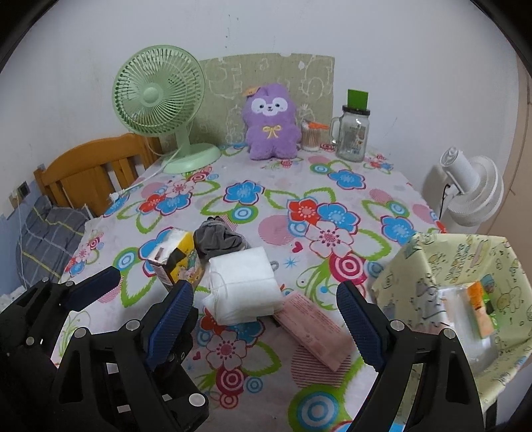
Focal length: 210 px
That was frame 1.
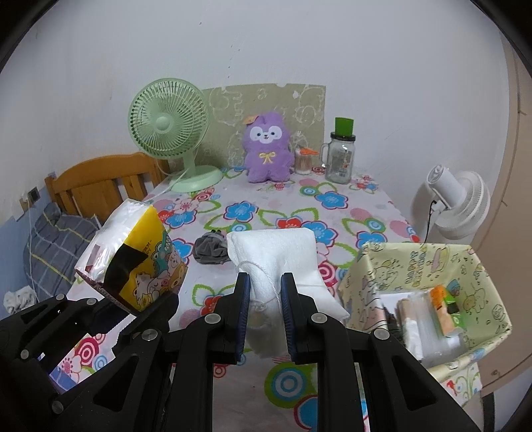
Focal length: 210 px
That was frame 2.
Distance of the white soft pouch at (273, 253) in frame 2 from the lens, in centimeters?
Its depth is about 13.4 cm.
